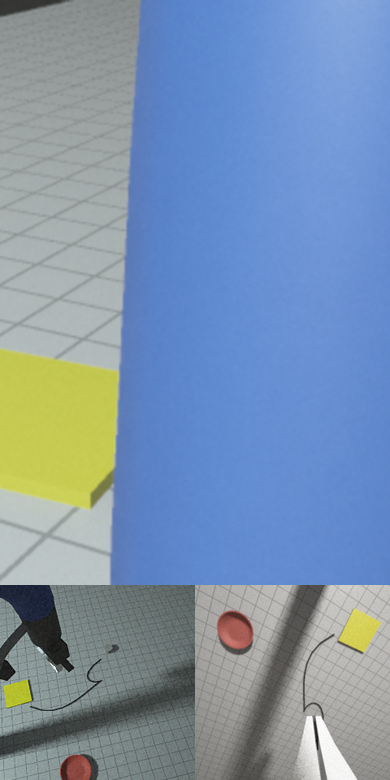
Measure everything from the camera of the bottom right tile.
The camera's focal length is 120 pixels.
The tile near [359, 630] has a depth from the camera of 313 mm.
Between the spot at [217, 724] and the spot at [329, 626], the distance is 482 mm.
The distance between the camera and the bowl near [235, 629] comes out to 334 mm.
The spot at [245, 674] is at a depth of 379 mm.
